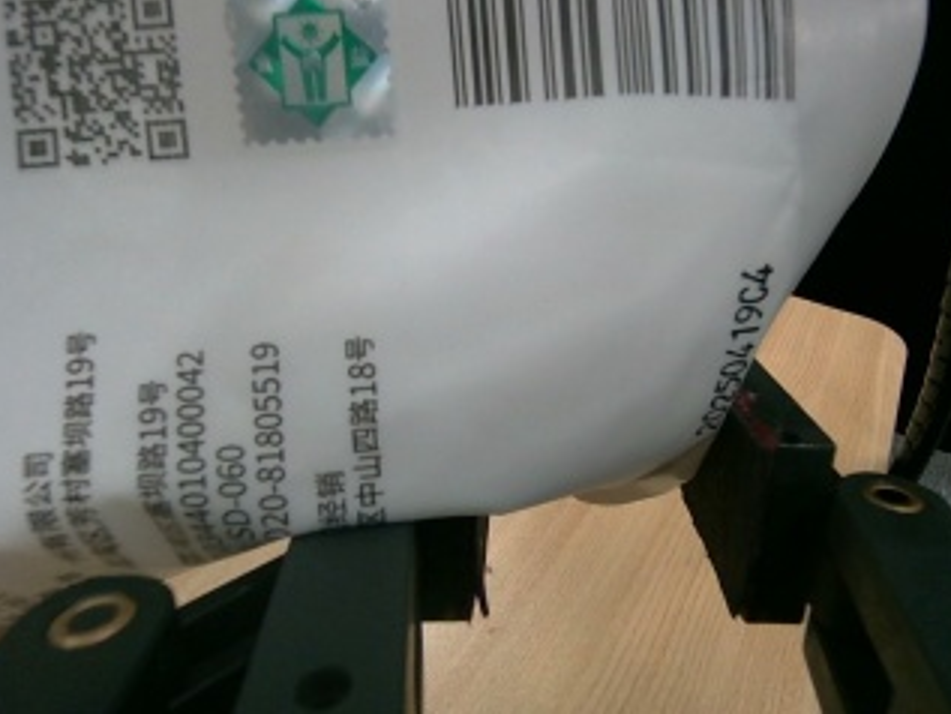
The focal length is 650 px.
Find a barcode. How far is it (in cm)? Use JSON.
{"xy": [94, 70], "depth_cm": 5.7}
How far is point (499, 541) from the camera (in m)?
0.220
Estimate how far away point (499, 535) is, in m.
0.221
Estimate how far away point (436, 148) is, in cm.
5.9
